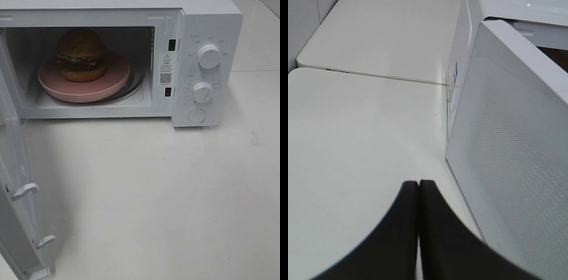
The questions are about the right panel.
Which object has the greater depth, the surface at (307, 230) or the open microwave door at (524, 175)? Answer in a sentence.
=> Between the surface at (307, 230) and the open microwave door at (524, 175), the greater distance from the camera belongs to the surface at (307, 230).
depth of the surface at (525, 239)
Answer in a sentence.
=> In camera coordinates, the surface at (525, 239) has a depth of 0.317 m.
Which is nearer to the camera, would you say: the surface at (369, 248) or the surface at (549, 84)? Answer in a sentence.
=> From the camera's viewpoint, the closer of the surface at (369, 248) and the surface at (549, 84) is the surface at (369, 248).
